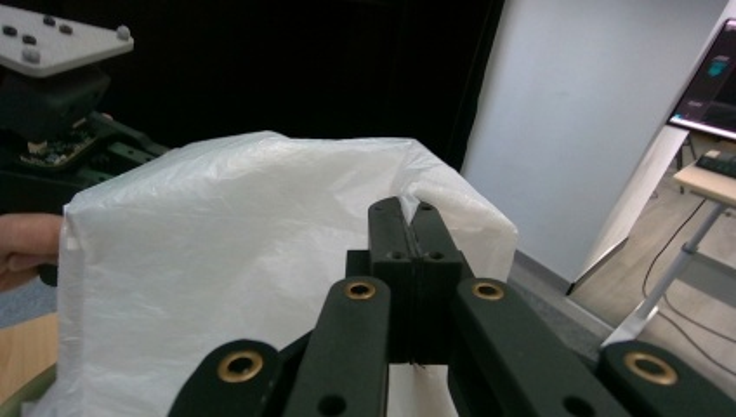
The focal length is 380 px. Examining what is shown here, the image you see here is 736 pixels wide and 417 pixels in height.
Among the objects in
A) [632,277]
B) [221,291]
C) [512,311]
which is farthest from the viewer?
[632,277]

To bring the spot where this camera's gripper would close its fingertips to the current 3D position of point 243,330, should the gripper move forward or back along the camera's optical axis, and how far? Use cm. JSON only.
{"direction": "forward", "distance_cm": 3.0}

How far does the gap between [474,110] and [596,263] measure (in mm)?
946

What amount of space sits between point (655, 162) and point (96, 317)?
197.4cm

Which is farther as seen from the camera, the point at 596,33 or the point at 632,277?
the point at 632,277

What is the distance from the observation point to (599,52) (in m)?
1.384

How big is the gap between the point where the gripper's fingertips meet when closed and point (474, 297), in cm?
4.6

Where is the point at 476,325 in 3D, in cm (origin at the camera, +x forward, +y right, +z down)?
(6.2, 1.8, 1.9)

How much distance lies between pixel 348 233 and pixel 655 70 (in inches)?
62.74

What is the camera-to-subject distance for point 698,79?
1.281m

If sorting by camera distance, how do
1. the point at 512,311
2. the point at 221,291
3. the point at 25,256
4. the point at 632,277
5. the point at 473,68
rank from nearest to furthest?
1. the point at 512,311
2. the point at 221,291
3. the point at 25,256
4. the point at 473,68
5. the point at 632,277

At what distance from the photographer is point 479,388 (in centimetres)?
6.4

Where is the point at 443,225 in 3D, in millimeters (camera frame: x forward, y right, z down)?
(97, 20, 4)

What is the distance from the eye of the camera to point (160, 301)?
14.3 centimetres

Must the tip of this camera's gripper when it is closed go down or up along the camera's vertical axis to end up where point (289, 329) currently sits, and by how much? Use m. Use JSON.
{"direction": "down", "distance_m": 0.039}

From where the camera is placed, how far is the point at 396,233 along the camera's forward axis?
0.305 feet

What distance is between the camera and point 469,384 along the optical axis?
0.068 metres

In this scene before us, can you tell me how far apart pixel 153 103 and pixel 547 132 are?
1468 millimetres

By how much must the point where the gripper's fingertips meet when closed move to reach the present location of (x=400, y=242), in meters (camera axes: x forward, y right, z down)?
(-0.024, -0.001, 0.001)

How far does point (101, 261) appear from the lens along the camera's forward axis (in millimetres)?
138

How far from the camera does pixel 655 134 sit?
134.8cm

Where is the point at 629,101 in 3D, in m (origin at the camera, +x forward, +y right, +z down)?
(1.366, 0.957, -0.388)

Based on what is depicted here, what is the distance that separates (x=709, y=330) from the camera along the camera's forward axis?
5.388 feet

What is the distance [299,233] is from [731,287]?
6.120 feet

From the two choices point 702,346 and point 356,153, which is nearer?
point 356,153

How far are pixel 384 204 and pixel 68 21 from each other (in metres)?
0.176

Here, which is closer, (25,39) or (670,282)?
(25,39)
